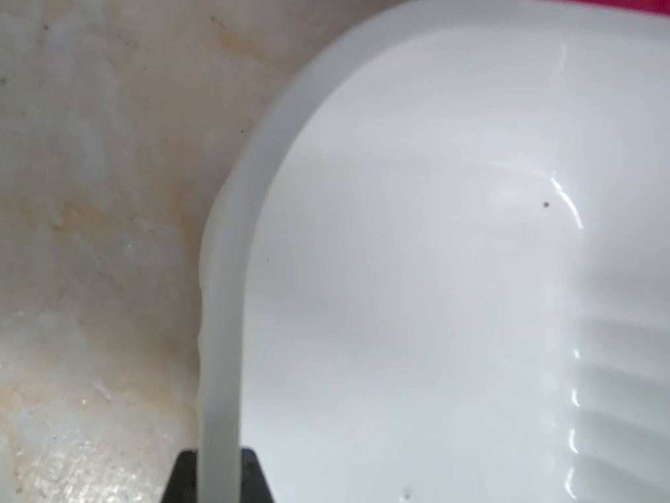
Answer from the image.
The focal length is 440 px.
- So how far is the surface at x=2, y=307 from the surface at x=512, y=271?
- 6.5 inches.
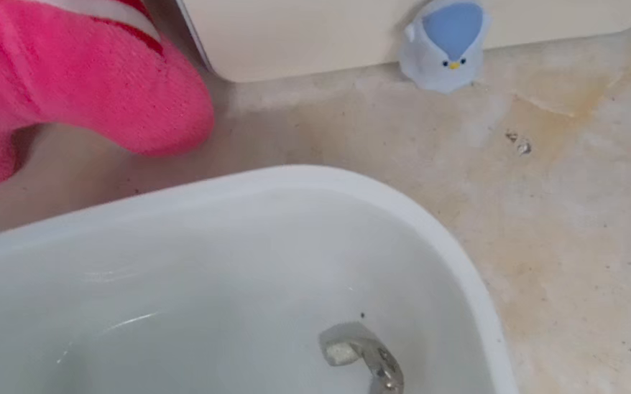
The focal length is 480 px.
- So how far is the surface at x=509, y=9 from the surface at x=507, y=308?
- 4.0 inches.
